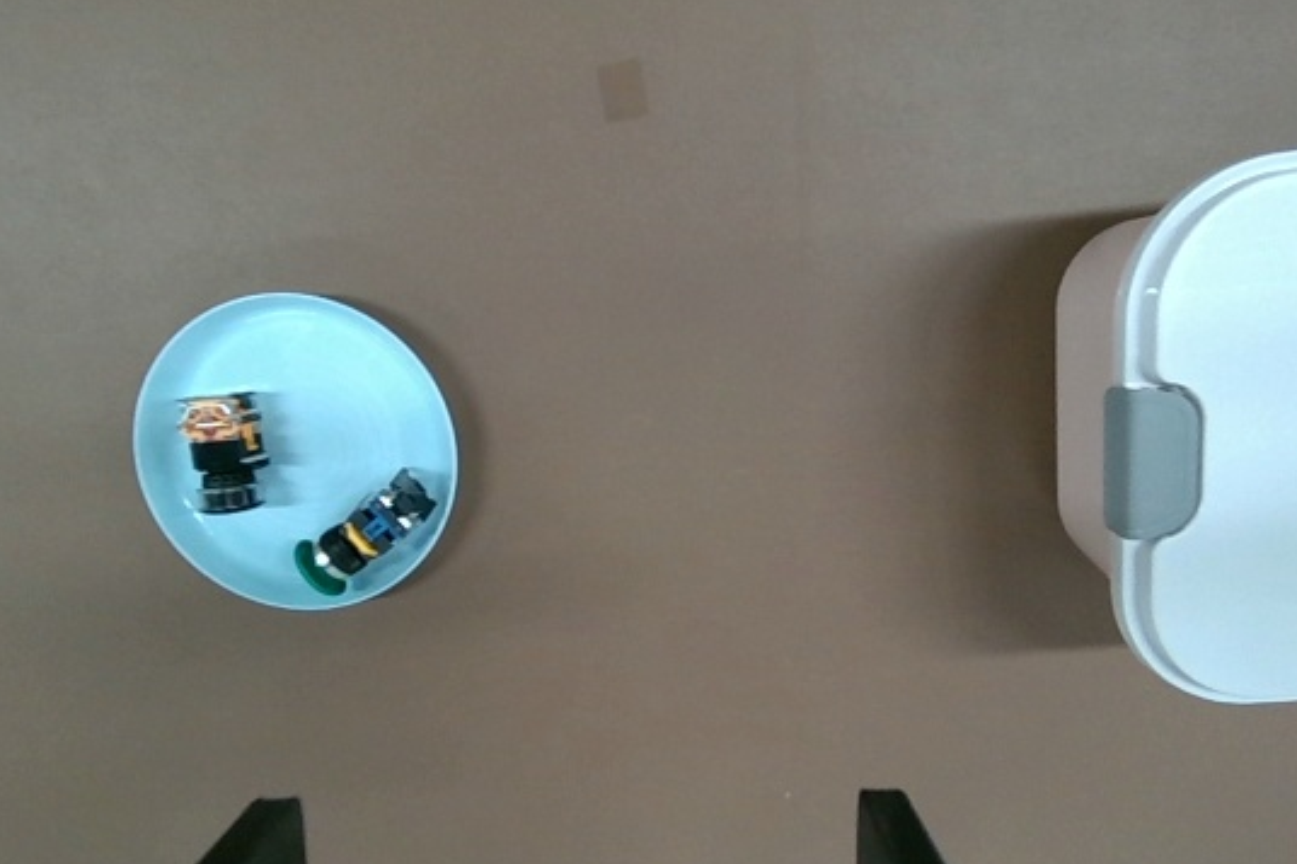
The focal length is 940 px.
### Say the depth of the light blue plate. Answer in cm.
About 54.0 cm.

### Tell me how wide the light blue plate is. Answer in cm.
About 18.4 cm.

